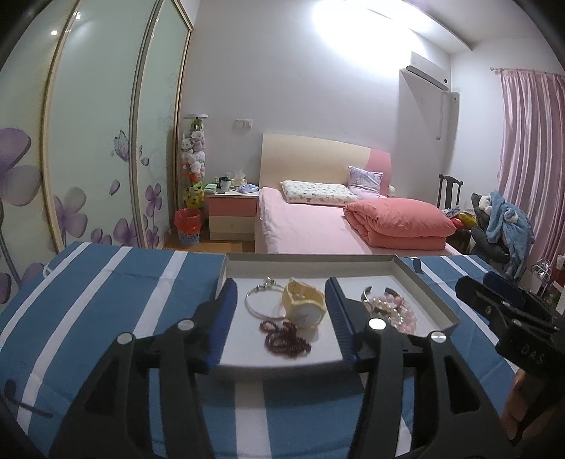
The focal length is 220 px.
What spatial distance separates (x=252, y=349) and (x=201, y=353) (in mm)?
168

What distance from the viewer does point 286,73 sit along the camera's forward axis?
5.649 feet

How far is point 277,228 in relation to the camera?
50.93 inches

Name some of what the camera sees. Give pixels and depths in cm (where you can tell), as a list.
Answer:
- folded coral quilt (399, 220): 110.7 cm
- shallow white tray (348, 289)
- yellow watch (304, 305): 23.3 cm
- pink bed (300, 226): 134.8 cm
- bedside cabinet (231, 215): 187.3 cm
- dark red bead string (286, 335)

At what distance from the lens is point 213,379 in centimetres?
16.7

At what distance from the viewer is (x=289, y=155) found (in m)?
2.006

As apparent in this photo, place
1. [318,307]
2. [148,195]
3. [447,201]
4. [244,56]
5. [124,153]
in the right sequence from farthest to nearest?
[447,201] → [244,56] → [148,195] → [124,153] → [318,307]

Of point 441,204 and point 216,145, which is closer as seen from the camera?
point 216,145

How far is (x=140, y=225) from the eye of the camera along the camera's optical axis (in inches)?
50.07

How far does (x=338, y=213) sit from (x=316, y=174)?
2.060 feet

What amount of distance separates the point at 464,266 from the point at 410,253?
785 mm

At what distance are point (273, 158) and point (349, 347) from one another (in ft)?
6.754

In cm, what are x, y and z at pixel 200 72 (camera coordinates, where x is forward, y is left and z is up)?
(159.8, 79.2, 153.5)

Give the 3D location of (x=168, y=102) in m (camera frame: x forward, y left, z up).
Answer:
(1.454, 0.980, 1.101)

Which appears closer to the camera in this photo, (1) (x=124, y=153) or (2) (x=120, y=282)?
(2) (x=120, y=282)

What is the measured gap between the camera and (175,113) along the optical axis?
1.664 metres

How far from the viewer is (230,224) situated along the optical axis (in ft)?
6.250

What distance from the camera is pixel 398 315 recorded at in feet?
0.812
